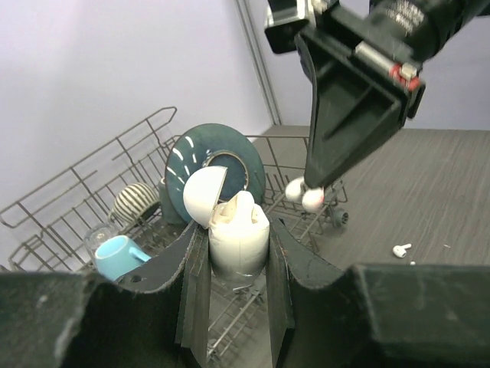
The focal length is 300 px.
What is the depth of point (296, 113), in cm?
100.6
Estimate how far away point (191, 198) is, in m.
0.121
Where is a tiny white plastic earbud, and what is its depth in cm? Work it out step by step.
Position in the image: (311, 202)
Opposite edges: (313, 189), (313, 212)
Size in pixels = 212 - 189 = 23 px
Actual size: about 1.7 cm
Depth = focal length * actual size / size in pixels = 300 * 1.7 / 23 = 22.2 cm
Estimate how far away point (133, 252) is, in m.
0.481
